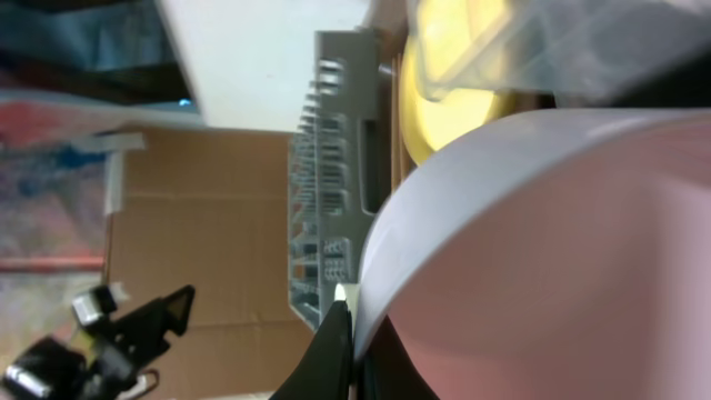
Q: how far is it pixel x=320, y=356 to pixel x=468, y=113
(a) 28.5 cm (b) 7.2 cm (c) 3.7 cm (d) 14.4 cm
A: (a) 28.5 cm
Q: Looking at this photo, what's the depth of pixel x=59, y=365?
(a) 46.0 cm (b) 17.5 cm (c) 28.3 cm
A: (a) 46.0 cm
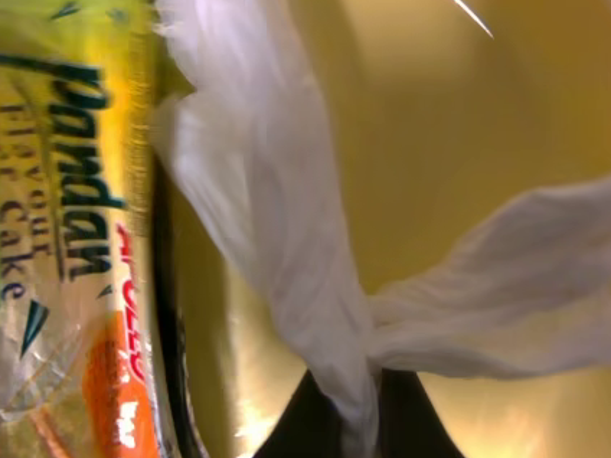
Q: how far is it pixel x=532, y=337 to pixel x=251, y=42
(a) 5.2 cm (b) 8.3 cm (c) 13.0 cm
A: (b) 8.3 cm
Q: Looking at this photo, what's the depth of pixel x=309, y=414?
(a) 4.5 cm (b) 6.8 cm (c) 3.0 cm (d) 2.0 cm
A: (b) 6.8 cm
